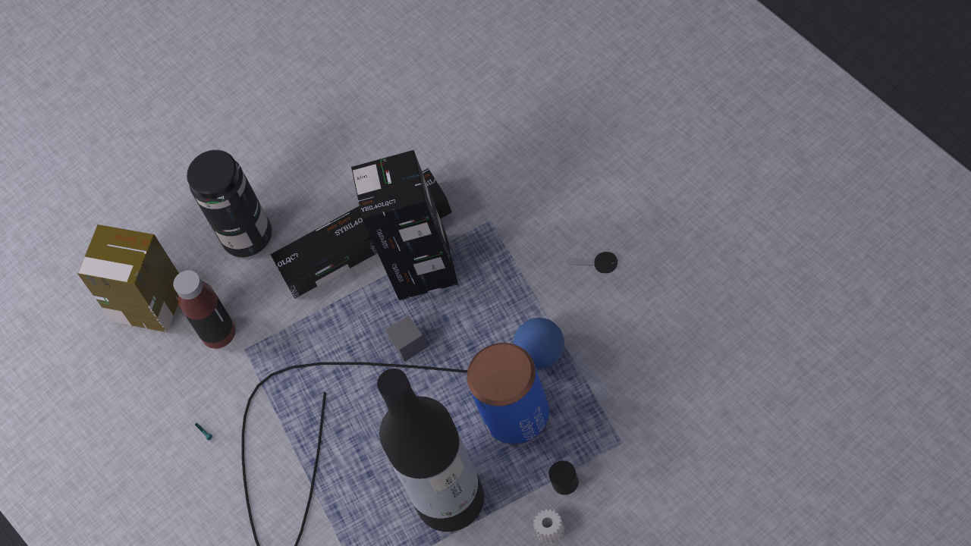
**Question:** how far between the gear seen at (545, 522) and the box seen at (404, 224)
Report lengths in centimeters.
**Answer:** 35 cm

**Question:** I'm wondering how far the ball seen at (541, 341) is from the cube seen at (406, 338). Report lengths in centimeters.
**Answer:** 16 cm

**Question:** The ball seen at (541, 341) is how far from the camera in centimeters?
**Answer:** 232 cm

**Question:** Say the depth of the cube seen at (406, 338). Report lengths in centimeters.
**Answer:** 238 cm

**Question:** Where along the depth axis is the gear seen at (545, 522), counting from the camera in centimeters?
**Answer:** 227 cm

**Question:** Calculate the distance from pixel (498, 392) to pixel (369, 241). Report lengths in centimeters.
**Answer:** 30 cm

